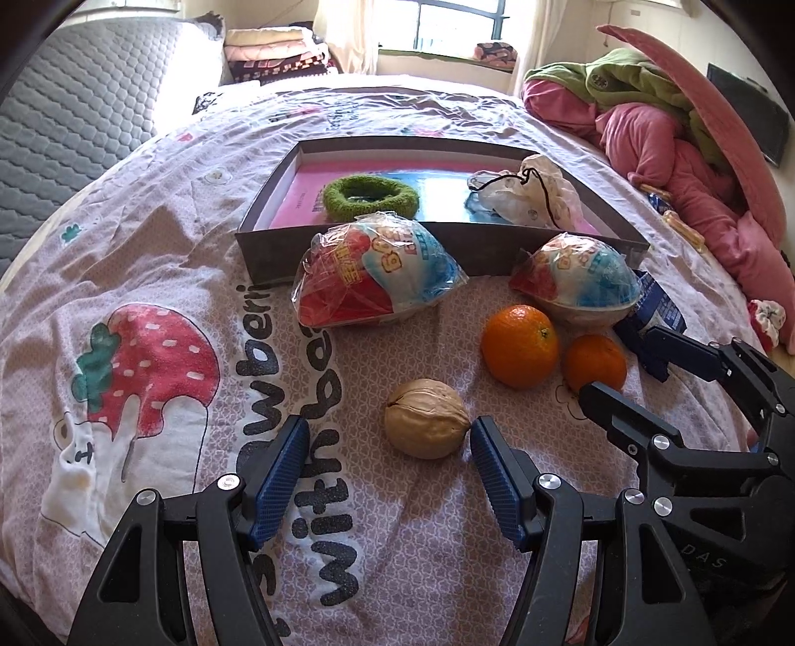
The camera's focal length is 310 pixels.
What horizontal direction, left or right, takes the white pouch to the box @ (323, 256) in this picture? left
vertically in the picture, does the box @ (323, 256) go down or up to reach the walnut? down
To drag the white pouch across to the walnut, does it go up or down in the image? down
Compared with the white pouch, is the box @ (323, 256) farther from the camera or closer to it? closer
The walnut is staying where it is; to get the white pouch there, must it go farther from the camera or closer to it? closer
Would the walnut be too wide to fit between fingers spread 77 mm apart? Nope
